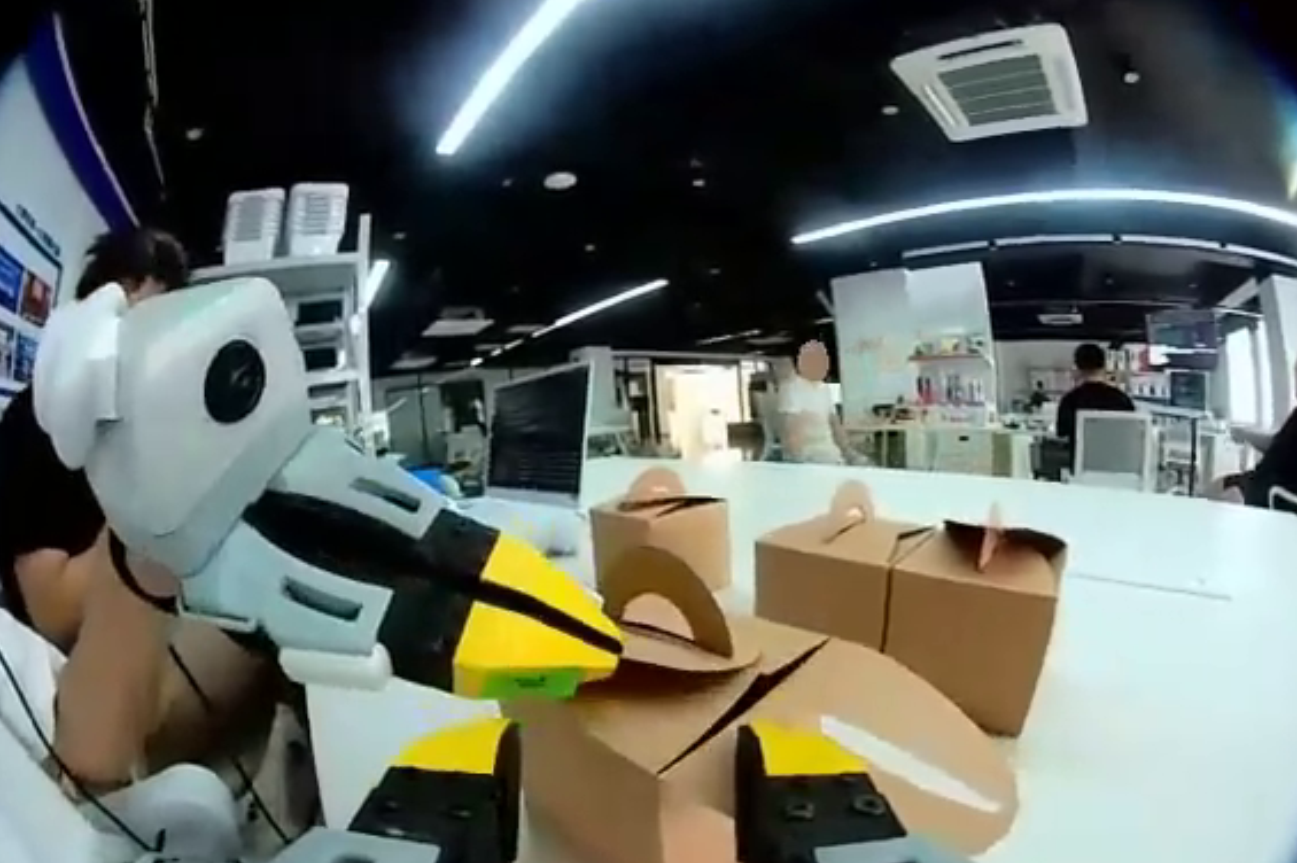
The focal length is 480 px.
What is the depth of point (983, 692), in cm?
18.4
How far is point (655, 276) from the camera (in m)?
4.75
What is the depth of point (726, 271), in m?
4.67
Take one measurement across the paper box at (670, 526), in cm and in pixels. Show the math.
Physical size ~ 12.9 cm
Edges: (590, 517), (729, 533)
Apparent size = sqrt((729 - 590)**2 + (533 - 517)**2) = 140 px
